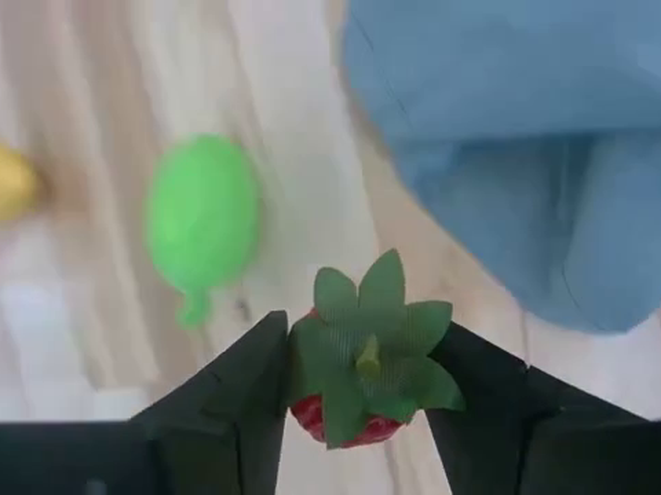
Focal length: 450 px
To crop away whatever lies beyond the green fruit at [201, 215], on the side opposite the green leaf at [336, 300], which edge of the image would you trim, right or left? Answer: Left.
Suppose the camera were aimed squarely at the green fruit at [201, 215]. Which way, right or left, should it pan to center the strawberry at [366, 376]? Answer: Right.
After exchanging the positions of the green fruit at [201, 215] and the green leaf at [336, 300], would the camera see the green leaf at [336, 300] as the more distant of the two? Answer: Yes.
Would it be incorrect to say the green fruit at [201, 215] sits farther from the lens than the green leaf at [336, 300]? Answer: No.
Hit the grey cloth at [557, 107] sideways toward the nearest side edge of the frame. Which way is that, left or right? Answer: Right.
